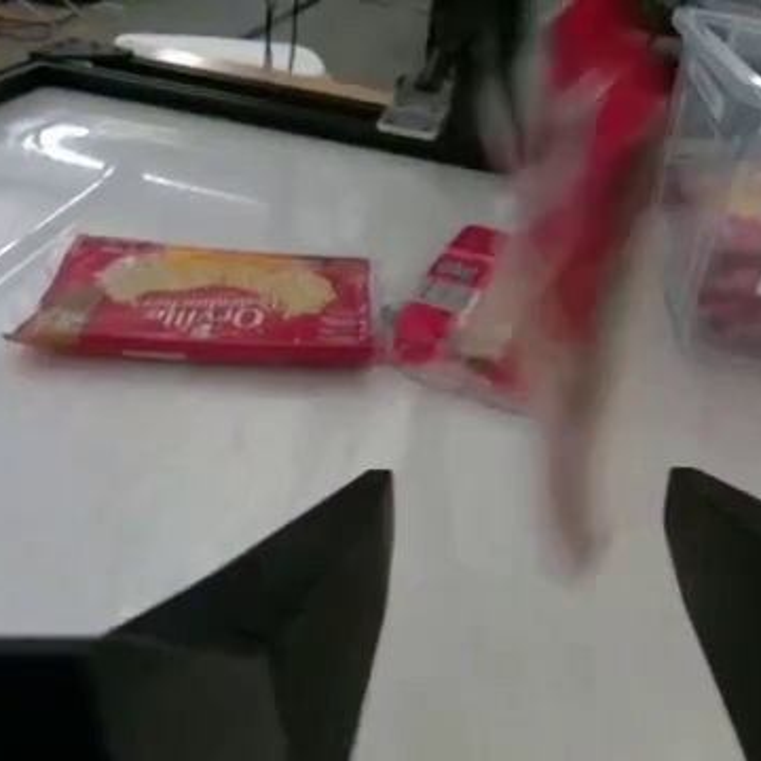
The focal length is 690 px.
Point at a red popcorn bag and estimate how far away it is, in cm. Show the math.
Location: (149, 299)
Opposite edges: (44, 292), (371, 316)
Apparent size = sqrt((371 - 44)^2 + (316 - 292)^2) = 328 px
True size ≈ 15.4 cm
Depth = focal length * true size / apparent size = 690 * 15.4 / 328 = 32.4 cm
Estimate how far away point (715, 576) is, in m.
0.088
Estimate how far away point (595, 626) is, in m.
0.243
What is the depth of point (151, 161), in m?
0.486
